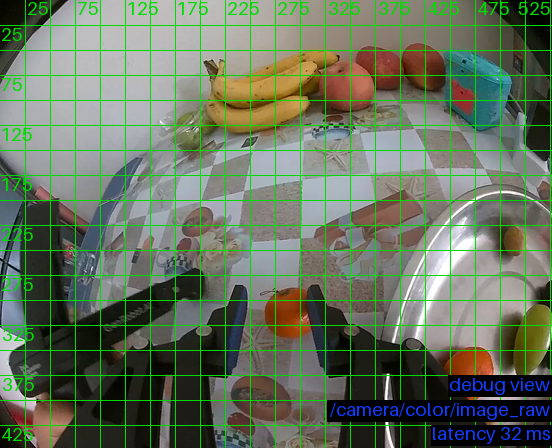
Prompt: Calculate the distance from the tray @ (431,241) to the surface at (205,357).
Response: Roughly 5.2 inches

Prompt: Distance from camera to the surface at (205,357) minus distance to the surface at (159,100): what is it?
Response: Roughly -11.6 inches

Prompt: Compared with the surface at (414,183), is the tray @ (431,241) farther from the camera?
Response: No

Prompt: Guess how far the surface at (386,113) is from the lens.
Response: Roughly 7.9 inches

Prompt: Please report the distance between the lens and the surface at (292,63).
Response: Roughly 8.9 inches

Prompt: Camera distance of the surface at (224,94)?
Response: Roughly 9.8 inches

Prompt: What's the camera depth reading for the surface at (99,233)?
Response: Roughly 16.1 inches

